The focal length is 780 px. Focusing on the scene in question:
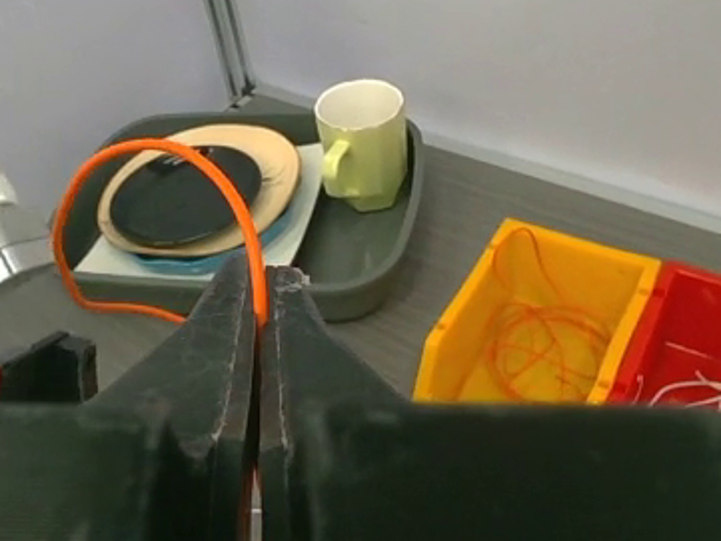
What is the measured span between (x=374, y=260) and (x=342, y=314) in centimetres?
8.1

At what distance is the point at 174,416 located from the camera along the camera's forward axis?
0.253 feet

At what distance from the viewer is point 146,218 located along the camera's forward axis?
2.356 ft

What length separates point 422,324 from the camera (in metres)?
0.680

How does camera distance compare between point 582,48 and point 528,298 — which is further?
point 582,48

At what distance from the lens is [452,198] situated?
787 millimetres

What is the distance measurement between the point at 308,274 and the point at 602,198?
0.286 meters

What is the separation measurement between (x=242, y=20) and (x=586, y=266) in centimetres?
56.0

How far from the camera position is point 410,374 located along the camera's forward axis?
64.5 cm

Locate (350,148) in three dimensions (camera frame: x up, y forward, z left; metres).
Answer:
(0.111, 0.706, 0.010)

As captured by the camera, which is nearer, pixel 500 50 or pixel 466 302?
pixel 466 302

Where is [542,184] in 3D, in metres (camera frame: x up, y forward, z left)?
(0.086, 0.786, -0.176)

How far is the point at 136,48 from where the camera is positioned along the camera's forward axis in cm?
87.1

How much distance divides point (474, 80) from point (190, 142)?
0.987 ft

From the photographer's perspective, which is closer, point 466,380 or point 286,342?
point 286,342

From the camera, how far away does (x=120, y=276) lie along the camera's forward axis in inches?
26.67

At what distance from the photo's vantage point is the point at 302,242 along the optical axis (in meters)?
0.722
